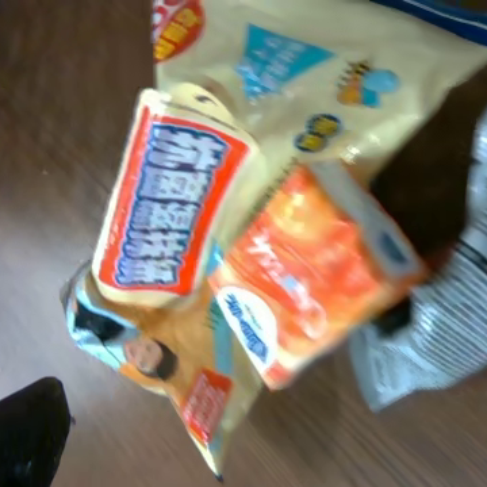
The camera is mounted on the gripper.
> distance camera the orange packet seen at (319, 268)
Answer in centimeters. Digits only.
14.2
> Would a 2 centimeters slot accommodate the orange packet seen at (319, 268) widthwise? (yes/no)
No
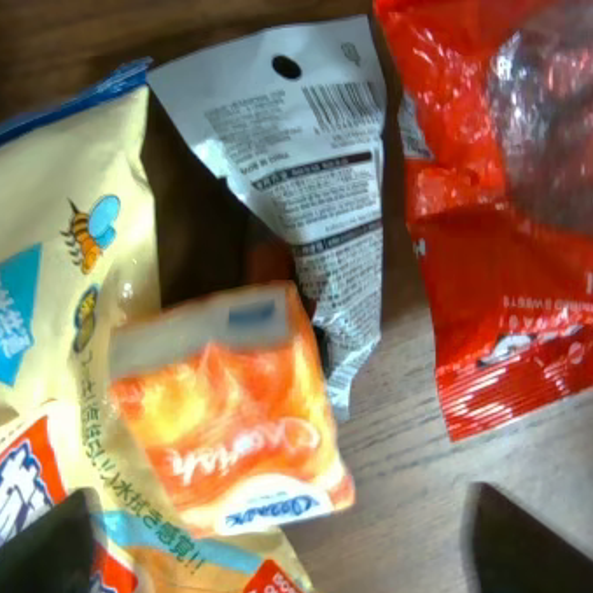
> distance camera the small orange packet
Answer in centimeters. Digits only.
14.2
> Would a 10 centimeters slot accommodate the small orange packet widthwise? (yes/no)
Yes
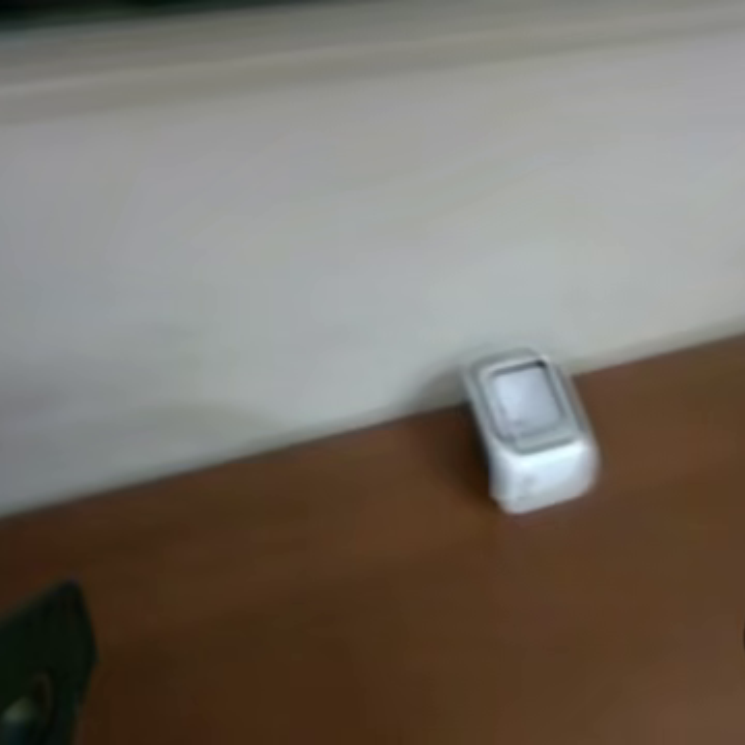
> distance camera the white barcode scanner
Answer in centimeters. Digits only.
60.5
> Would a 20 centimeters slot accommodate the white barcode scanner widthwise? (yes/no)
Yes
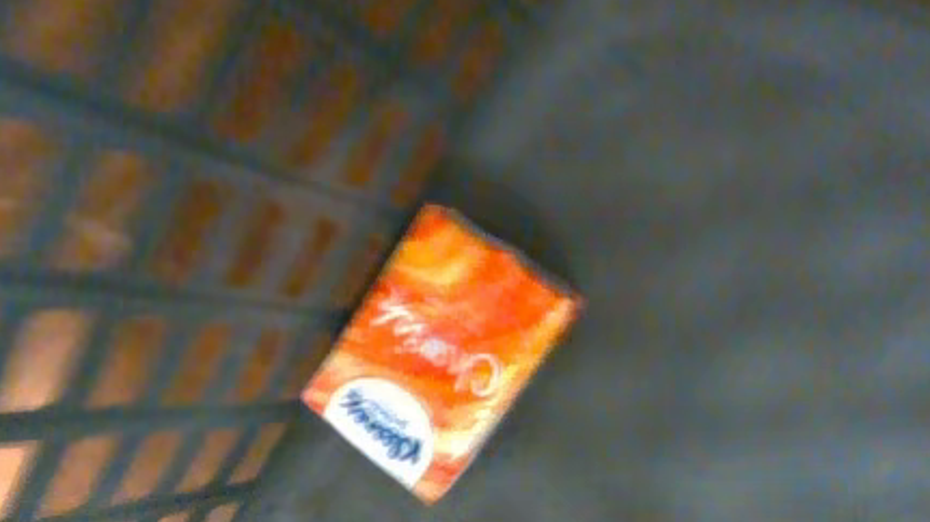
> distance camera the small orange packet
Answer in centimeters. Digits only.
20.5
